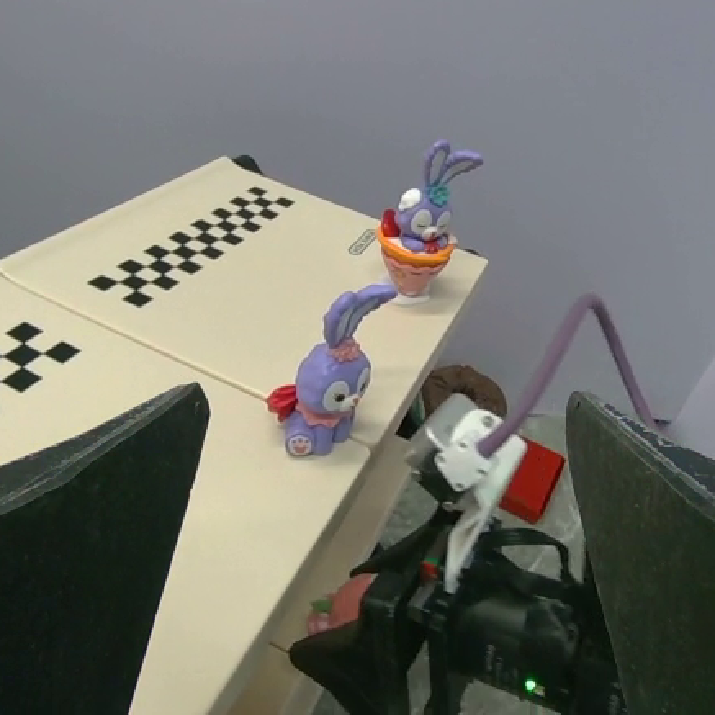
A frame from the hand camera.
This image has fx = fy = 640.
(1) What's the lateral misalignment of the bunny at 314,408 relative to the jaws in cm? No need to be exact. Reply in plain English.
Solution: Estimate: 4 centimeters left.
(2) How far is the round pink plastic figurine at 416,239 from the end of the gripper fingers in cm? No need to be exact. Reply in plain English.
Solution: Distance is 26 centimeters.
